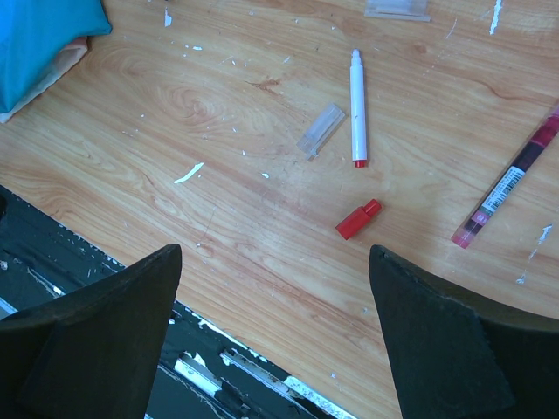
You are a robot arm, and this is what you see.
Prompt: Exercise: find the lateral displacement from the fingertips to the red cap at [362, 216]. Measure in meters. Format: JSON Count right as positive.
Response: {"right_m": 0.065}

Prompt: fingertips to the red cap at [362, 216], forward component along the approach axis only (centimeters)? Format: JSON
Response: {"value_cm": 6.6}

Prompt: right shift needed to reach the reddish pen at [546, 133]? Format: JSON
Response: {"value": true}

